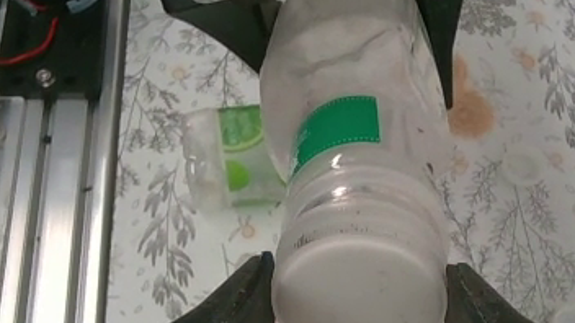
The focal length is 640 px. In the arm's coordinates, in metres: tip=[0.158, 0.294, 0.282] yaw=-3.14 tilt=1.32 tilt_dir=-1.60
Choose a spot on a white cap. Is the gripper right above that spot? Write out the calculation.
White cap: at (350, 283)
Spot straight below the gripper: (361, 277)
Offset right in the picture ~ -0.004 m
Offset up in the picture ~ -0.005 m
Picture right, in the arm's axes = (cos(yaw), sin(yaw)) = (cos(-3.14), sin(-3.14)) = (-1.000, -0.002)
Picture up, in the arm's axes = (-sin(yaw), cos(yaw)) = (0.002, -1.000)
Move = offset right * picture right + offset up * picture up = -0.004 * (-1.000, -0.002) + (-0.005) * (0.002, -1.000) = (0.004, 0.005) m
Goal = tip + move = (0.158, 0.294) + (0.004, 0.005) = (0.162, 0.299) m
Distance to move = sqrt(0.004**2 + 0.005**2) = 0.006 m
Lined up (within 0.02 m)? 0.006 < 0.02, so yes
